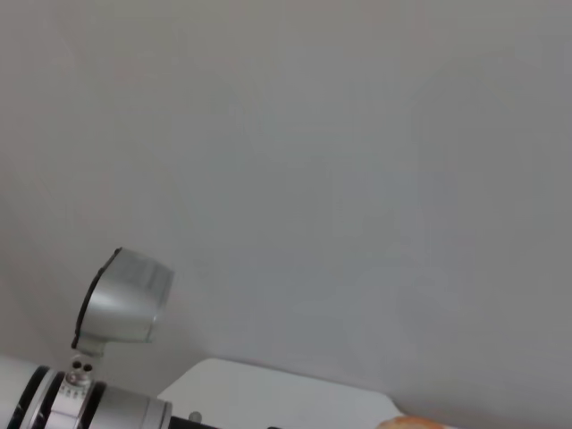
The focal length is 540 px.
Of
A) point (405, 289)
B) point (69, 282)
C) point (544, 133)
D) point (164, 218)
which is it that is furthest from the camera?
point (69, 282)

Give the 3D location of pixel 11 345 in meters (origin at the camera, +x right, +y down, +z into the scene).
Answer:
(-0.608, 0.281, 1.182)

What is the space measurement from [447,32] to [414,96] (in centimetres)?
5.2

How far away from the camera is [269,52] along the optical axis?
44.9cm

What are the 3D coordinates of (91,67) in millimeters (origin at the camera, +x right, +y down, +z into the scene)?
(-231, -171, 628)

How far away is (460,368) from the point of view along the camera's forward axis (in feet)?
1.72

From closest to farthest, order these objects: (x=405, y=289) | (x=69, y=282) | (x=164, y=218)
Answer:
(x=405, y=289) → (x=164, y=218) → (x=69, y=282)

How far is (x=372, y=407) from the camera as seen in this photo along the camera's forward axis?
0.61m

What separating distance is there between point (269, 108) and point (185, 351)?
1.670 ft

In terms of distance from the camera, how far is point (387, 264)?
0.51 meters

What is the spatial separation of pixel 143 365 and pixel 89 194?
367 millimetres

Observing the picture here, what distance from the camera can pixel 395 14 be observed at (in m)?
0.37

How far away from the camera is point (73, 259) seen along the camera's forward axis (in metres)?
0.94

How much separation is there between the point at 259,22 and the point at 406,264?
9.69 inches

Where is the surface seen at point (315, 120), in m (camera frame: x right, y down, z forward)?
(0.020, -0.082, 0.466)

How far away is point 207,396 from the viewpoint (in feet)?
2.51

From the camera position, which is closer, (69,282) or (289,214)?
(289,214)

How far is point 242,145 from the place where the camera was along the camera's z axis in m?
0.54

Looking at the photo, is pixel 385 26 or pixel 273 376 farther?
pixel 273 376

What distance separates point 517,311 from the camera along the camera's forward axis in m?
0.45

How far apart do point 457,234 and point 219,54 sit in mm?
261

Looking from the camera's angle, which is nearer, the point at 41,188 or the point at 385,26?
the point at 385,26

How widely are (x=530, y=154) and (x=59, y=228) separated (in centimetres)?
77.6
